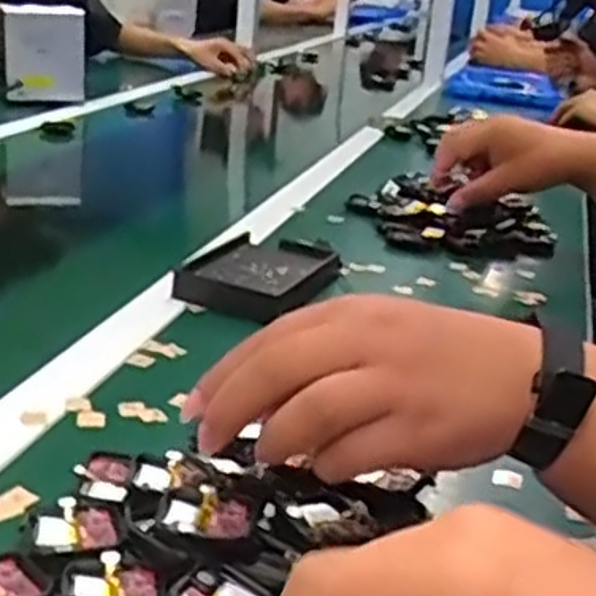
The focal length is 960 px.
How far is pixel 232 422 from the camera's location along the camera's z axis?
40.7 cm

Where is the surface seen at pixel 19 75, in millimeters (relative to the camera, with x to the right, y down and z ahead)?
(-444, -355, 1505)

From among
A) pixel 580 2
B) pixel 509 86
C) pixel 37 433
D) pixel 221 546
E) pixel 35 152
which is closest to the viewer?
pixel 221 546

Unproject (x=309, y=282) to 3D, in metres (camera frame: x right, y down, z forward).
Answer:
(0.009, -0.012, 0.774)

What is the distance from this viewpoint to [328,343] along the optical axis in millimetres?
399

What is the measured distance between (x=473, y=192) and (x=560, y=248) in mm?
115

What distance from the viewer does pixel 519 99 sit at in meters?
1.994

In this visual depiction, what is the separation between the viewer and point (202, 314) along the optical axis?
2.362ft

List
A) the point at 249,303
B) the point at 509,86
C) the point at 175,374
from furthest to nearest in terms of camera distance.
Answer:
the point at 509,86, the point at 249,303, the point at 175,374

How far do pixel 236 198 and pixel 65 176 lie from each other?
2.787 feet

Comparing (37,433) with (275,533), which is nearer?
(275,533)

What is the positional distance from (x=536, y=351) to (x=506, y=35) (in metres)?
2.534

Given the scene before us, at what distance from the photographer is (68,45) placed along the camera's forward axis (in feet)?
4.920

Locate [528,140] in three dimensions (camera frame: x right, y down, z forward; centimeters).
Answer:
(21.1, -14.5, 88.8)

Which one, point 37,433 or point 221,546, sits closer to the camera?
point 221,546

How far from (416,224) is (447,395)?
56.5 centimetres

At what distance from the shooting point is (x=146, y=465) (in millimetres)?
472

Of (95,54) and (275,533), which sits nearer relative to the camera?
(275,533)

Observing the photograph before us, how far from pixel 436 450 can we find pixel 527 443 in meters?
0.056

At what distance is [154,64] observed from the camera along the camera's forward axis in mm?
2175

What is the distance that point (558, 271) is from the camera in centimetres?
92.2

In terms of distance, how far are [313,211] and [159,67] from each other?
4.155 ft

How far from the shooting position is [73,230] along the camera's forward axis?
1955mm
